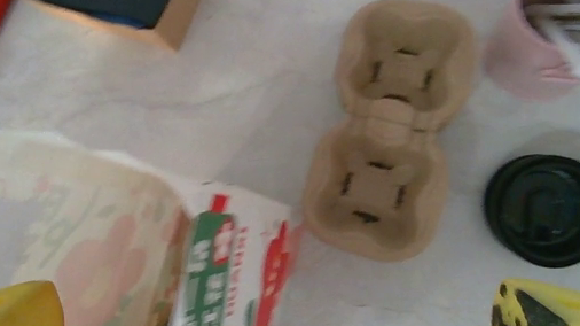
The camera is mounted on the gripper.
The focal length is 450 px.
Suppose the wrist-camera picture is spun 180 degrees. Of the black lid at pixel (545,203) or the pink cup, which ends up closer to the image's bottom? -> the pink cup
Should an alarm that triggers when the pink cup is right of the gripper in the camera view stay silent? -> no
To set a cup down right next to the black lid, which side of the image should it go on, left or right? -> right
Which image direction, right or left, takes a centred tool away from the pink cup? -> left
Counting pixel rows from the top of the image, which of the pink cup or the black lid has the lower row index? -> the pink cup
